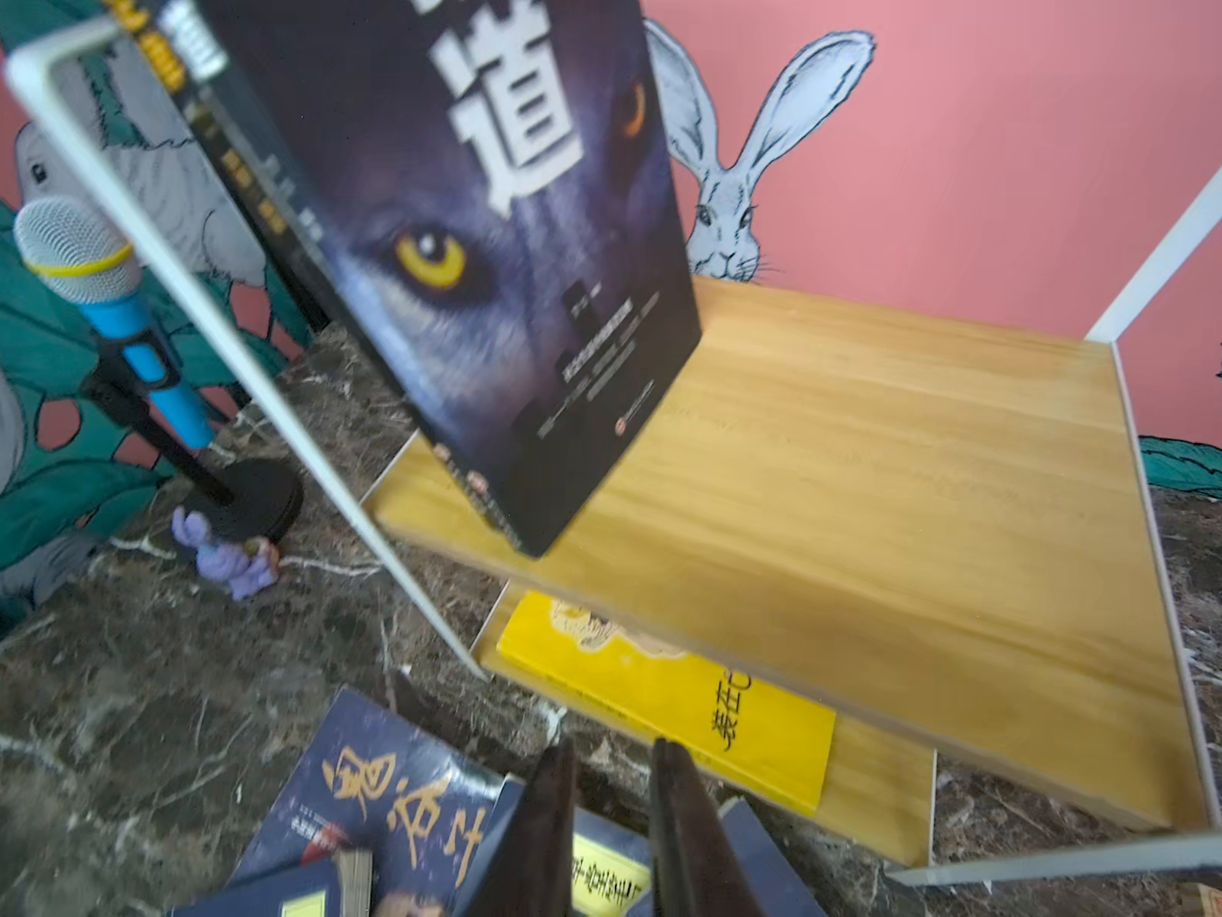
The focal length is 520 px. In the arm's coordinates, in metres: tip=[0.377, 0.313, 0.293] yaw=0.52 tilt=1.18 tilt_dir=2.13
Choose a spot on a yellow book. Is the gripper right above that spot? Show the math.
Yellow book: pixel (754, 733)
Going straight down, the gripper lands at: (627, 835)
Gap right in the picture ≈ 0.067 m
Gap up in the picture ≈ 0.067 m
Picture right, in the arm's axes = (cos(yaw), sin(yaw)) = (cos(0.52), sin(0.52)) = (0.868, 0.497)
Picture up, in the arm's axes = (-sin(yaw), cos(yaw)) = (-0.497, 0.868)
Move = gap right × picture right + gap up × picture up = 0.067 × (0.868, 0.497) + 0.067 × (-0.497, 0.868) = (0.025, 0.091) m
Goal = tip + move = (0.377, 0.313) + (0.025, 0.091) = (0.402, 0.404) m
Length of the move = √(0.025² + 0.091²) = 0.094 m
Lined up (within 0.02 m)? 0.094 ≥ 0.02, so no
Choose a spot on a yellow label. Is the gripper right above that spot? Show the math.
Yellow label: pixel (612, 880)
Going straight down, the gripper lands at: (627, 835)
Gap right in the picture ≈ -0.021 m
Gap up in the picture ≈ 0.006 m (measured in the arm's xy plane; from this camera angle, the point appears below the landing spot)
Picture right, in the arm's axes = (cos(yaw), sin(yaw)) = (cos(0.52), sin(0.52)) = (0.868, 0.497)
Picture up, in the arm's axes = (-sin(yaw), cos(yaw)) = (-0.497, 0.868)
Move = gap right × picture right + gap up × picture up = -0.021 × (0.868, 0.497) + 0.006 × (-0.497, 0.868) = (-0.021, -0.005) m
Goal = tip + move = (0.377, 0.313) + (-0.021, -0.005) = (0.356, 0.308) m
Length of the move = √((-0.021)² + (-0.005)²) = 0.022 m
Lined up (within 0.02 m)? 0.022 ≥ 0.02, so no
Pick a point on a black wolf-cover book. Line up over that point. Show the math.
Black wolf-cover book: pixel (474, 186)
Going straight down, the gripper lands at: (627, 835)
Gap right in the picture ≈ -0.030 m
Gap up in the picture ≈ 0.129 m
Picture right, in the arm's axes = (cos(yaw), sin(yaw)) = (cos(0.52), sin(0.52)) = (0.868, 0.497)
Picture up, in the arm's axes = (-sin(yaw), cos(yaw)) = (-0.497, 0.868)
Move = gap right × picture right + gap up × picture up = -0.030 × (0.868, 0.497) + 0.129 × (-0.497, 0.868) = (-0.090, 0.097) m
Goal = tip + move = (0.377, 0.313) + (-0.090, 0.097) = (0.287, 0.410) m
Length of the move = √((-0.090)² + 0.097²) = 0.132 m
Lined up already (within 0.02 m)? 0.132 ≥ 0.02, so no
